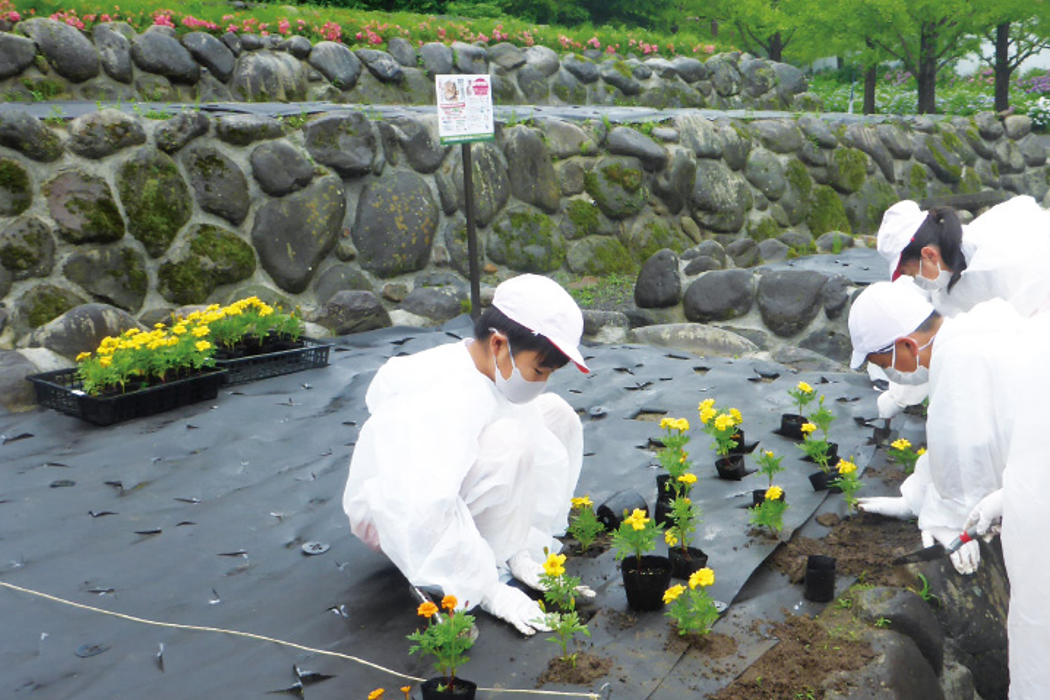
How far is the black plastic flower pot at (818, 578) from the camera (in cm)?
332.8
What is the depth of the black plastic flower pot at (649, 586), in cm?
319.7
